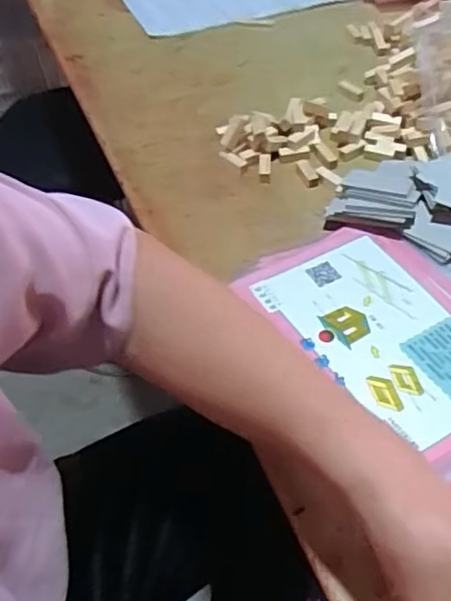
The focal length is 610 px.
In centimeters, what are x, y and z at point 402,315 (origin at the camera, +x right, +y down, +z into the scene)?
(14.1, 1.3, 46.5)

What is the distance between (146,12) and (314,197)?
1.368 feet

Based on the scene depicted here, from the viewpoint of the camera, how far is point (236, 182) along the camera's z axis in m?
0.593

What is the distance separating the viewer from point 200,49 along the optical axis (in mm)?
779

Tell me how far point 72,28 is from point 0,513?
0.621m

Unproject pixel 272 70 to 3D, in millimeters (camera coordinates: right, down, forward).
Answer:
(61, -263, 742)

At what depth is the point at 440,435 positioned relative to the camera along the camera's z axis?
387mm

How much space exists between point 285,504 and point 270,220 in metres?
0.265

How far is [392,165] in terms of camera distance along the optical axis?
0.582 m

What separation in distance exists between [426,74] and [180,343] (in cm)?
45.2

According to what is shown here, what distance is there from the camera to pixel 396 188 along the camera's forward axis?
543 mm

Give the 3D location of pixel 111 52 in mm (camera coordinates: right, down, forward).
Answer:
(-119, -275, 759)

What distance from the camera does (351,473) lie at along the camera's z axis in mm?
280

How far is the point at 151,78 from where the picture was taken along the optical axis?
0.713 meters

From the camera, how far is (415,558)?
0.836 ft

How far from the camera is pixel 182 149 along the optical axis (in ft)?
2.076
